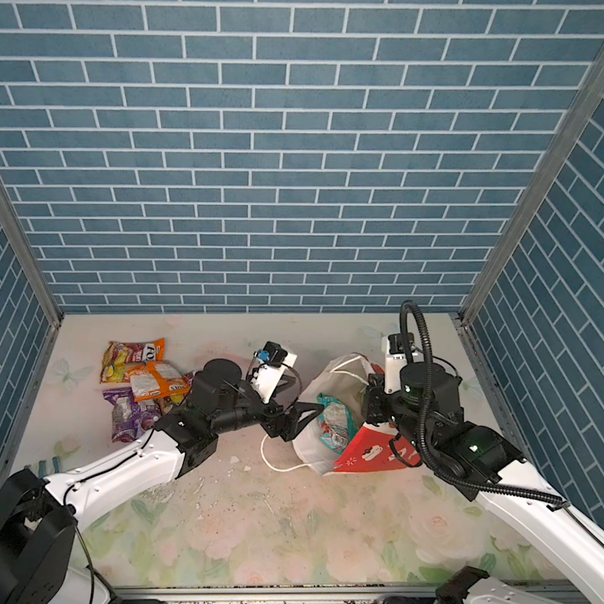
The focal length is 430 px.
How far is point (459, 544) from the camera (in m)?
0.84
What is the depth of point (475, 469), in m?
0.51
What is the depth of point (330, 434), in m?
0.86
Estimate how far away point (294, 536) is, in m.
0.85
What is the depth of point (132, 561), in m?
0.82
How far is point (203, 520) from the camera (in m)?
0.87
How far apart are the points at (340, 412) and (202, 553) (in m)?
0.39
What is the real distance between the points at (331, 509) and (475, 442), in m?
0.43
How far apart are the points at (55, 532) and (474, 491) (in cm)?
47.3
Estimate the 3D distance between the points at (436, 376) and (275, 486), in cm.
47.7
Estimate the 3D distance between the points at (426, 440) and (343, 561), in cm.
40.2
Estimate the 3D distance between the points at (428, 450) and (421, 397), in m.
0.07
